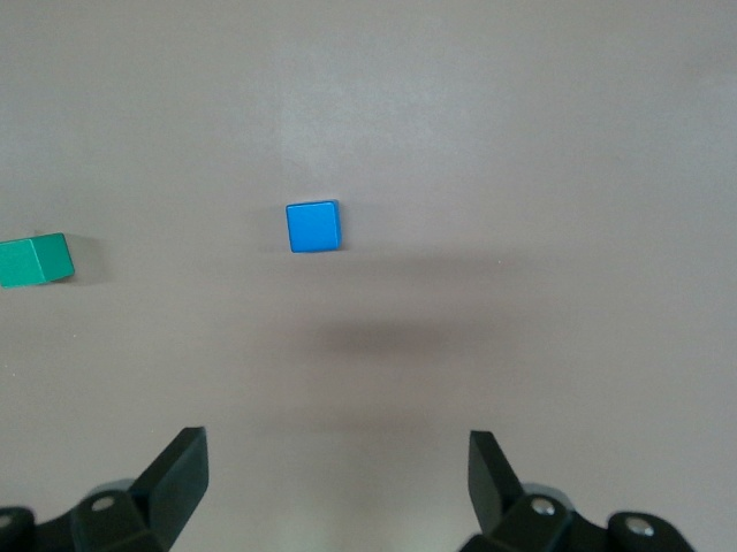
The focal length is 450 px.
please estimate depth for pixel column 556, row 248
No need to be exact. Around 0.51 m
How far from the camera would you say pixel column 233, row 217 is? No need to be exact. Around 0.51 m
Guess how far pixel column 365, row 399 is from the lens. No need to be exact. Around 0.55 m
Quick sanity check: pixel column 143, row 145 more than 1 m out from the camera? No
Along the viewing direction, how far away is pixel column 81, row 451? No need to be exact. Around 0.57 m
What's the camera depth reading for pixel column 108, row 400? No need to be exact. Around 0.56 m
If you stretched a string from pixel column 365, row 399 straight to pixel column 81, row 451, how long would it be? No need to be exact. Around 0.38 m
